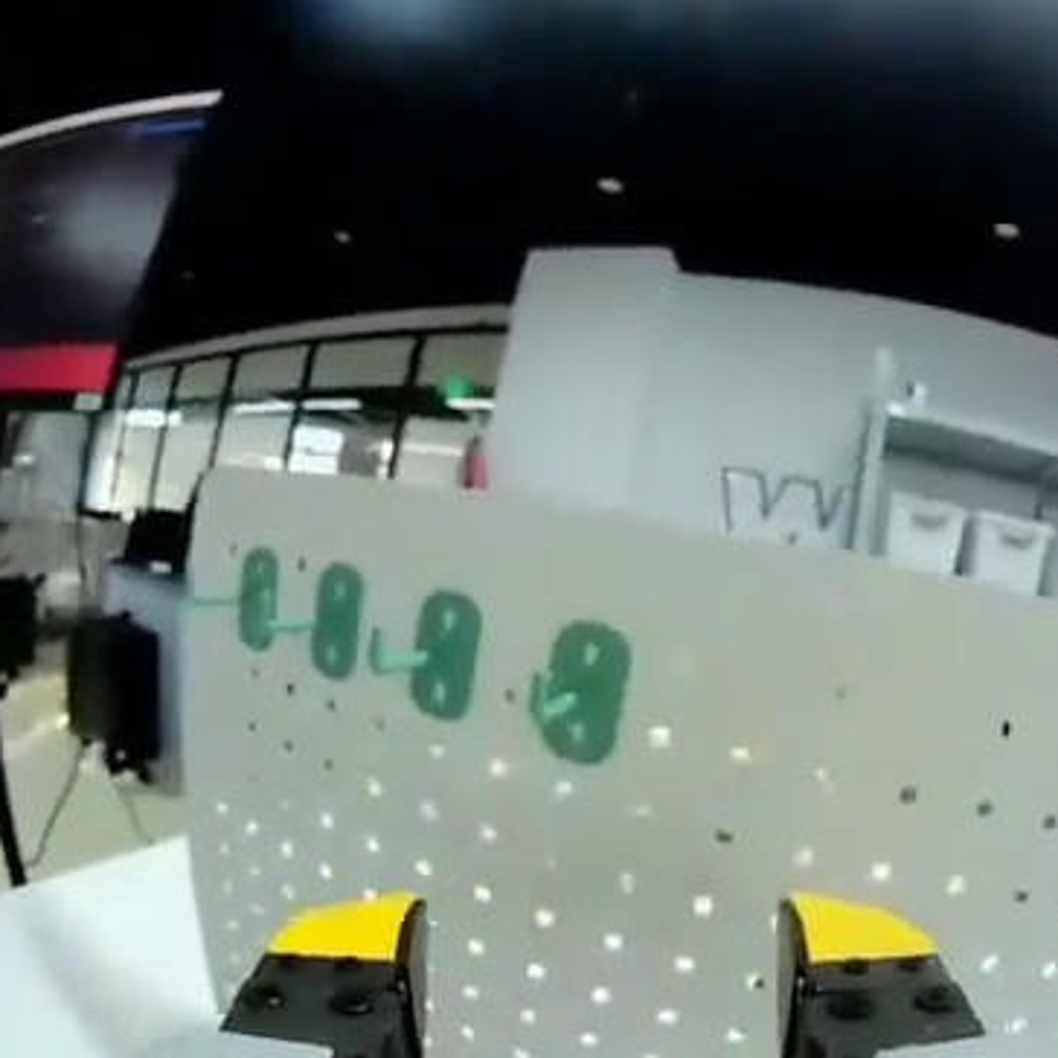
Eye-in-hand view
> Give me a length estimate for the green hooks. Tell me briefly.
The maximum extent of the green hooks is roughly 4.5 cm.
> Would you mind estimating how wide the green hooks is? Tell me briefly.
The green hooks is approximately 3.0 cm in width.
> the depth at the green hooks? Tell me briefly.
In this image, the depth of the green hooks is roughly 19.0 cm.
> If I'm looking through this camera, how far away is the plate? Tell me briefly.
The estimated depth of the plate from the camera is 14.2 cm.
